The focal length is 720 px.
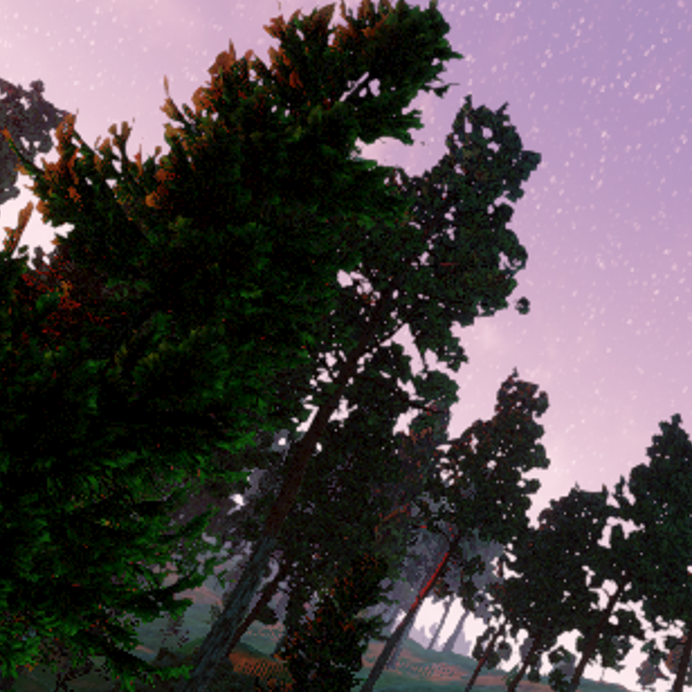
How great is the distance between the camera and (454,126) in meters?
58.7

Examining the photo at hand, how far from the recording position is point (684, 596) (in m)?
52.0

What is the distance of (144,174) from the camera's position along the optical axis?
14260 millimetres

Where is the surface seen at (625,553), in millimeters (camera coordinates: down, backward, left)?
(15785, -52944, -21476)

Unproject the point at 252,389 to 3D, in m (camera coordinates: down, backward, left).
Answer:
(0.79, -14.33, 1.63)

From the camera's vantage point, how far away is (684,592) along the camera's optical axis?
51.3m

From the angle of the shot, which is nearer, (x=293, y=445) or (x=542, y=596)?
(x=293, y=445)

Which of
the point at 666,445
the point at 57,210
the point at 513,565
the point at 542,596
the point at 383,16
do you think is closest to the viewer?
the point at 57,210

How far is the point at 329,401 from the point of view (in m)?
49.5

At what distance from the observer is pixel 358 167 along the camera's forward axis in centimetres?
1258

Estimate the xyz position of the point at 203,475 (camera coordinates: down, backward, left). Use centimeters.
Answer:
(191, -1161, 202)

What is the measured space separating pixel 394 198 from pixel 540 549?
53.2 meters

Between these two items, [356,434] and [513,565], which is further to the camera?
[513,565]

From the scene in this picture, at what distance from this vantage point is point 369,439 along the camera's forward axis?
184 feet

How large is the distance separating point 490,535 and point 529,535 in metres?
4.76

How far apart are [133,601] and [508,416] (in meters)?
55.6

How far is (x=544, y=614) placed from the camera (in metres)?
57.9

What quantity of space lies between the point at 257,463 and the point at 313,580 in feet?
32.4

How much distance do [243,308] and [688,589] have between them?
5185 cm

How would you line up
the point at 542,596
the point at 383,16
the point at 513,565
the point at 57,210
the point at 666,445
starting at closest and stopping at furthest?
1. the point at 57,210
2. the point at 383,16
3. the point at 666,445
4. the point at 542,596
5. the point at 513,565

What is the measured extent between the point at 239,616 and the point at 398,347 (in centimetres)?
2055

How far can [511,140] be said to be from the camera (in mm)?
62282

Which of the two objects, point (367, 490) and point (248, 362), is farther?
point (367, 490)
